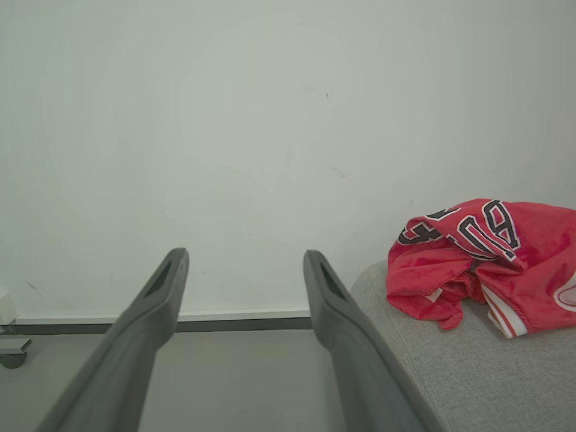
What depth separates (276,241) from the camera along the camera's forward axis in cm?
72.9

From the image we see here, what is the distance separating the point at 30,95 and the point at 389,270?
81.7 cm

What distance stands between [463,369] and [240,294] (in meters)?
0.58

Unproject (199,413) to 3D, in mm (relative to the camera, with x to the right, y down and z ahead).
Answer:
(-190, 429, 584)

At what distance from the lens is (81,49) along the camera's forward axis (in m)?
0.58

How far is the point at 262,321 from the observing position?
79.9 centimetres

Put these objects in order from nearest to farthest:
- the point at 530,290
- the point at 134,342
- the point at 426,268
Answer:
the point at 134,342, the point at 530,290, the point at 426,268

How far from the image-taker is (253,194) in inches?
27.08

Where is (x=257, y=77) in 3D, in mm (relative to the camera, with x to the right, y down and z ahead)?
(-63, -278, 608)

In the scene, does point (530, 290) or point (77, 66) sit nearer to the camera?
point (530, 290)

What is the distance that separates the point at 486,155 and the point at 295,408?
66.4 centimetres

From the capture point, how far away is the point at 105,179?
2.188ft

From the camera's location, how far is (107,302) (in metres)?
0.78

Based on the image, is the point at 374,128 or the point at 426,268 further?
the point at 374,128

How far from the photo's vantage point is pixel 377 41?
592 mm

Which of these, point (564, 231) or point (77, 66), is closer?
point (564, 231)

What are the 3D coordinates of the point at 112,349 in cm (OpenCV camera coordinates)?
(-4.1, 3.1, 6.2)

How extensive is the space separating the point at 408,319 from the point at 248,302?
20.07 inches

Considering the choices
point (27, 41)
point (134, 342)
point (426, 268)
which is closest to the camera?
point (134, 342)

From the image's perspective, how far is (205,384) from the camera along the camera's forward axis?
65.3 cm

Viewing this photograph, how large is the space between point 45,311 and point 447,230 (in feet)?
3.49

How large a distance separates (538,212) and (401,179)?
14.37 inches

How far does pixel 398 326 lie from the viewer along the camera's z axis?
0.36 m
